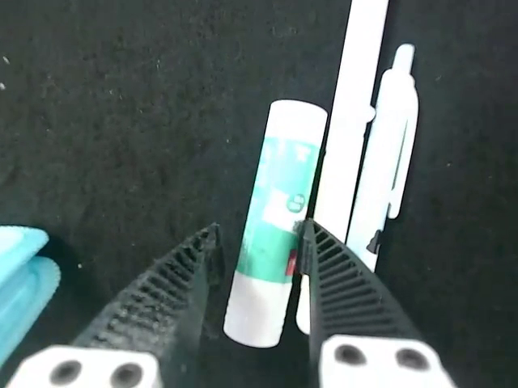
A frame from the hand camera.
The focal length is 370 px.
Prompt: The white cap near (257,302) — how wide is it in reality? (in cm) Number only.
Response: 2.1

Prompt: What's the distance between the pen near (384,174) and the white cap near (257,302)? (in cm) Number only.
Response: 6.5

